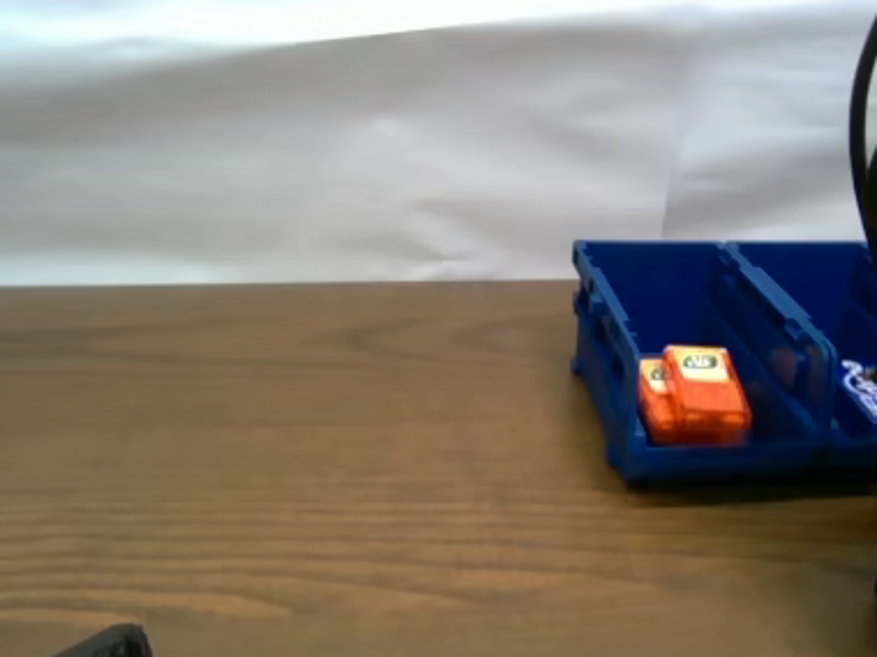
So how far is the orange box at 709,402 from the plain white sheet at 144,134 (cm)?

about 43.5 centimetres

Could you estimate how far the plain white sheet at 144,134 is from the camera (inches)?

about 20.9 inches

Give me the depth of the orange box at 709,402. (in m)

about 0.385 metres

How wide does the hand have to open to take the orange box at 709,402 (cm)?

about 3.7 centimetres

